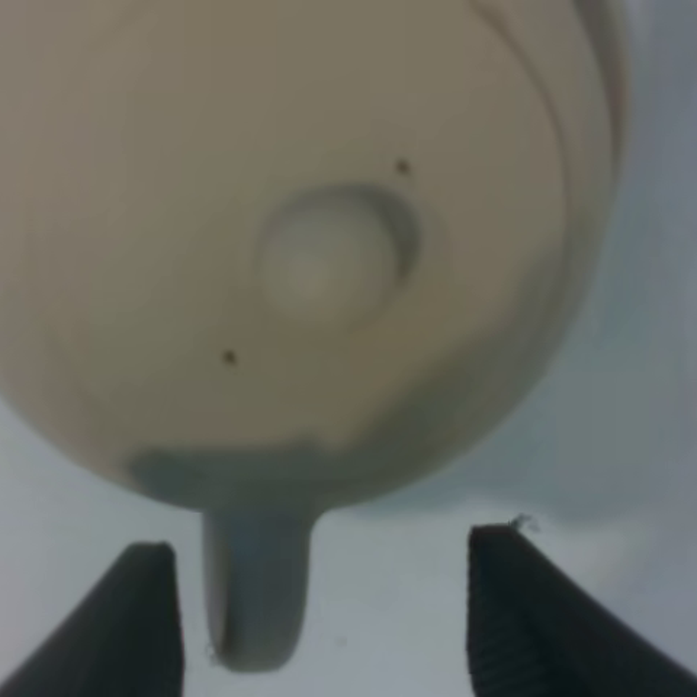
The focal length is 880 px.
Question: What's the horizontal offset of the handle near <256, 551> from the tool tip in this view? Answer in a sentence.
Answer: I'd say 0.6 cm left.

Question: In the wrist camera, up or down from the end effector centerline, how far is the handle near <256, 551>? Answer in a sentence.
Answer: It's 0.8 cm up.

